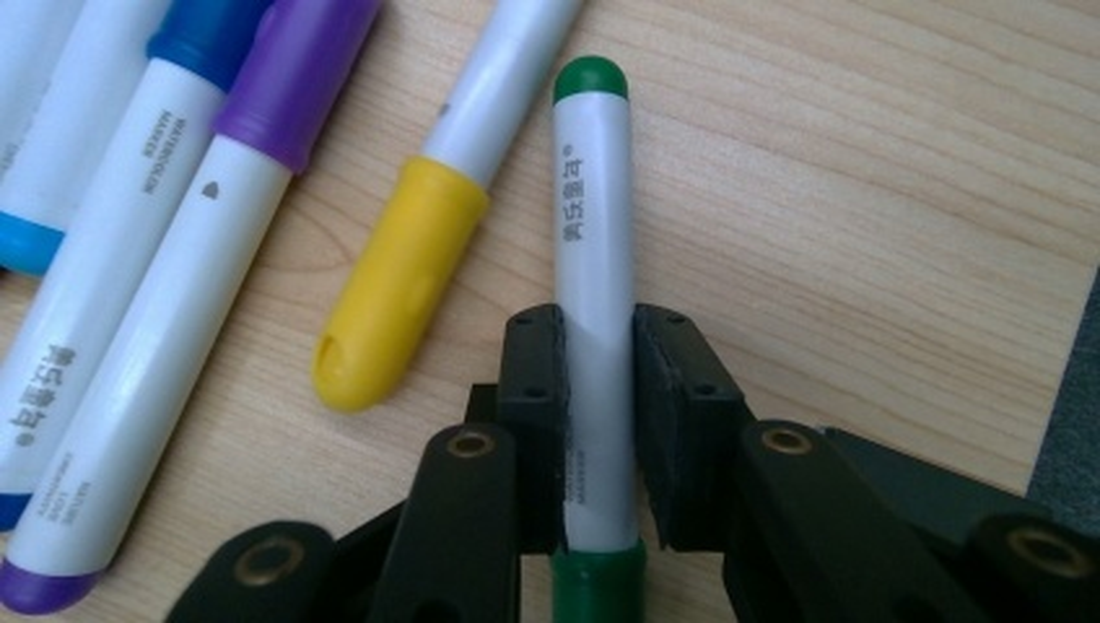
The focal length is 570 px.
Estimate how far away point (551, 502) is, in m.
0.07
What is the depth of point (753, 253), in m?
0.12
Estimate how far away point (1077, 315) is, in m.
0.11
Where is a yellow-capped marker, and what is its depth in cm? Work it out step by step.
Pixel: (416, 245)
Opposite edges: (400, 176), (484, 218)
Apparent span = √((484 - 400)² + (218 - 176)²) = 94 px
Actual span ≈ 1.7 cm
Distance = focal length · actual span / apparent span = 570 · 1.7 / 94 = 10.3 cm
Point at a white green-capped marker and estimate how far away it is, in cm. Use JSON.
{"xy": [595, 245], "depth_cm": 8.7}
